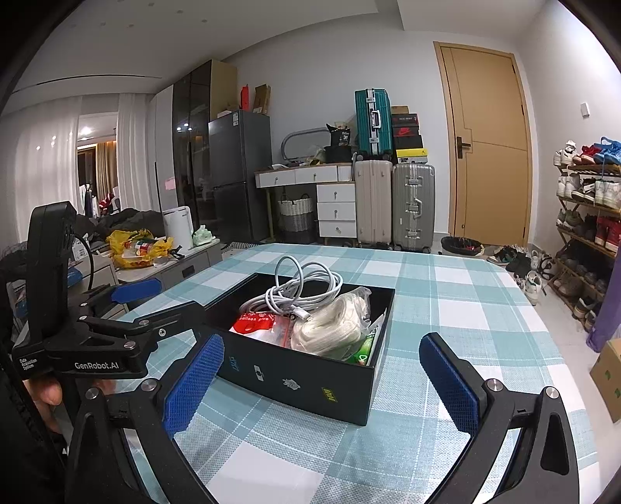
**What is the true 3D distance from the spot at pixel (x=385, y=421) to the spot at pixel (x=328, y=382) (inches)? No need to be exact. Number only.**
3

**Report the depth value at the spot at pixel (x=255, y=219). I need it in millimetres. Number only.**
2345

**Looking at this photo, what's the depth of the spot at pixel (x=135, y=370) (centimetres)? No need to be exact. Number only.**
9

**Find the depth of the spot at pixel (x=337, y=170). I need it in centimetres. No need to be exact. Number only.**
188

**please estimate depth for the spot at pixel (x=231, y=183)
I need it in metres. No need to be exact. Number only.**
2.23

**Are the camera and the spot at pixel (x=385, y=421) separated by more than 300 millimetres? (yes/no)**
no

